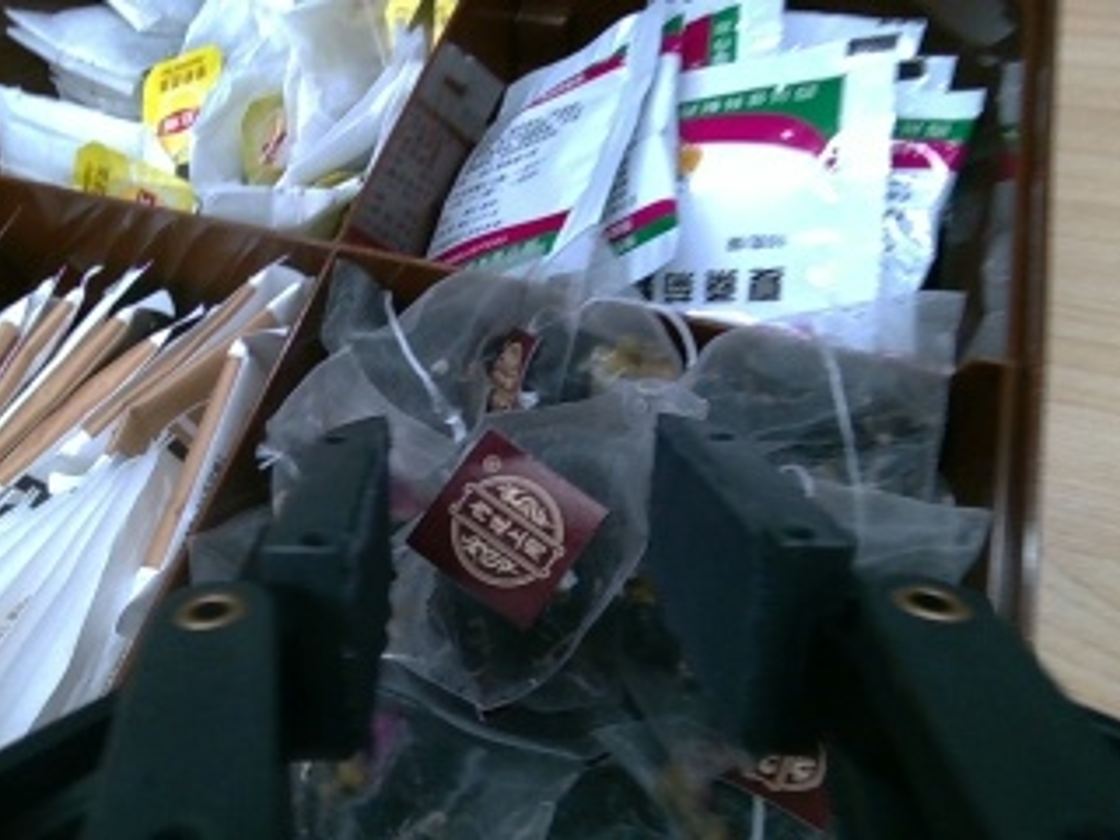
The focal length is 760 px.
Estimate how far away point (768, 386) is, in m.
0.131
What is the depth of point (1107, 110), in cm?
21.5
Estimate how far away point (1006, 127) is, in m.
0.161
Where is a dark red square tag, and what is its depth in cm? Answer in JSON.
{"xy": [509, 526], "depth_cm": 10.3}
